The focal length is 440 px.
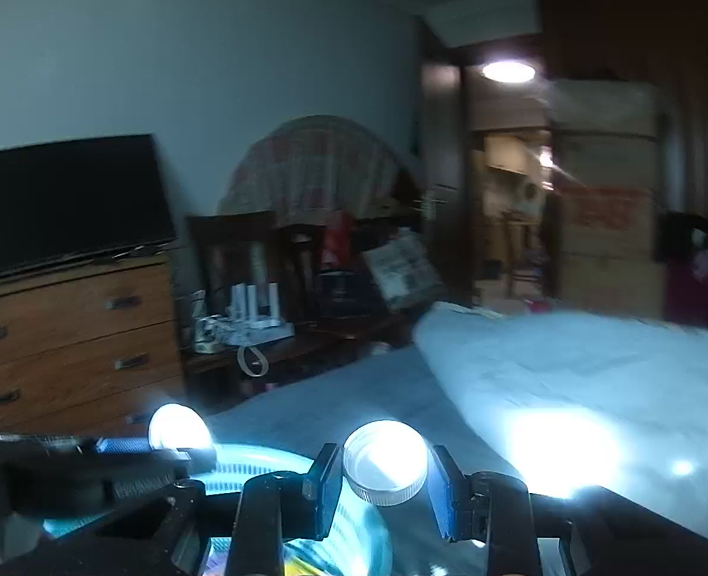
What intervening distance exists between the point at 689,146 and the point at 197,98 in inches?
87.22

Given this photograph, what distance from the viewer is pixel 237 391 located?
5.606 ft

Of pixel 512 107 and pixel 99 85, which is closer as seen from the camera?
pixel 99 85

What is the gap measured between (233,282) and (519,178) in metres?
2.12

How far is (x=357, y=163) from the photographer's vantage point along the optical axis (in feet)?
8.17

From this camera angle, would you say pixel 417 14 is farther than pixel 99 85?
Yes

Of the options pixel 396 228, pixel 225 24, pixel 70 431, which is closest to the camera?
pixel 70 431

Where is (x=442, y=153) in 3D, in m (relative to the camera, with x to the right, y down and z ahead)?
(0.513, -0.807, 2.546)

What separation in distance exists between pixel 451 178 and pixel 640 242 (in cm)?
140.0

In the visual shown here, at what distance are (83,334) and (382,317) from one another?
1.34 meters

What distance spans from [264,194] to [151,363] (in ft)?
3.39

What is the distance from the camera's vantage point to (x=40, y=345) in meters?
1.11

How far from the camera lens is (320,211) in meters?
2.32

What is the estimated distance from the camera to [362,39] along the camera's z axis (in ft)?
8.12

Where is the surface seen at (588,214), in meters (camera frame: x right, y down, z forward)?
(0.912, -0.314, 1.579)

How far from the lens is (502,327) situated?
1.08 m

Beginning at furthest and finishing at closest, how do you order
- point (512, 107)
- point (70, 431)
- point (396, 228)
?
point (512, 107) → point (396, 228) → point (70, 431)

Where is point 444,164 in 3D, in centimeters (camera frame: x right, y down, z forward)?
(52.0, -74.0, 254.9)

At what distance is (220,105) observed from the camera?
74.96 inches

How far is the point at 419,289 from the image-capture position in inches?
86.78

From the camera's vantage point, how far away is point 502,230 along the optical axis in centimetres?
305.6

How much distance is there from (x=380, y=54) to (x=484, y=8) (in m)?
0.79

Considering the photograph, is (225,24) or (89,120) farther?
(225,24)
